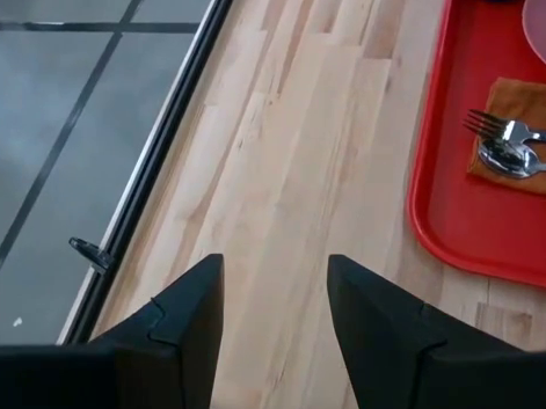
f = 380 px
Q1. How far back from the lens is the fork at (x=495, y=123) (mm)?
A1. About 417 mm

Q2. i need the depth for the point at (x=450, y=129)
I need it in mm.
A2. About 441 mm

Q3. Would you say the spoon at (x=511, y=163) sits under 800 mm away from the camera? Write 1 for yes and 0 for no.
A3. 1

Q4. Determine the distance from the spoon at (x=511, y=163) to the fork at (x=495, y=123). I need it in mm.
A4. About 50 mm

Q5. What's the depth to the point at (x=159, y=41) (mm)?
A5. About 1945 mm

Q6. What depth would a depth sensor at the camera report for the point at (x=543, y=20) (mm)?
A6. About 455 mm

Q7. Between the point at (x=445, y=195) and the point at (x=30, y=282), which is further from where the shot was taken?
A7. The point at (x=30, y=282)

